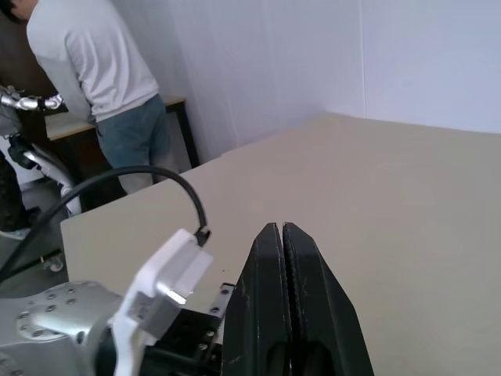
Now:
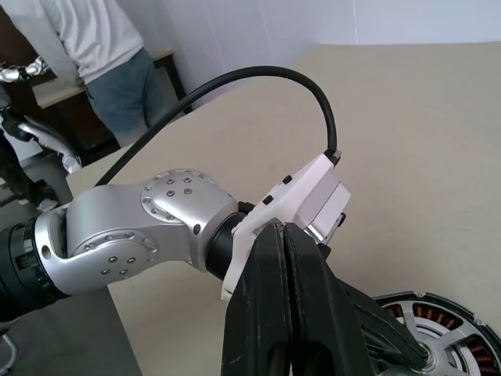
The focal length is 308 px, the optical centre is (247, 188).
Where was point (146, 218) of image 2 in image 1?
moved
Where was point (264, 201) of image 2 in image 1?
moved
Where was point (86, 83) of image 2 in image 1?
[97, 121]
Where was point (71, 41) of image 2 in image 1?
[89, 82]
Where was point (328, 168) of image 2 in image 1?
moved
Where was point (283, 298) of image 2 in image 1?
on the gripper
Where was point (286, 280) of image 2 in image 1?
on the gripper
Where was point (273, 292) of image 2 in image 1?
on the gripper
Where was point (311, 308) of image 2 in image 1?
on the gripper
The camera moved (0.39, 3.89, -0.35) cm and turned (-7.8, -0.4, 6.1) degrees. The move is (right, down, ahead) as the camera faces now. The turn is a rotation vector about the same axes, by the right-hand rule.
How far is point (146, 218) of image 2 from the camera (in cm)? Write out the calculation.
Same point in image 1: it moved, so can't triangulate
Depth ≈ 18.6 cm
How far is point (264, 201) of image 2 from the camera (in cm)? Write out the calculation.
Same point in image 1: it moved, so can't triangulate
Depth ≈ 16.0 cm
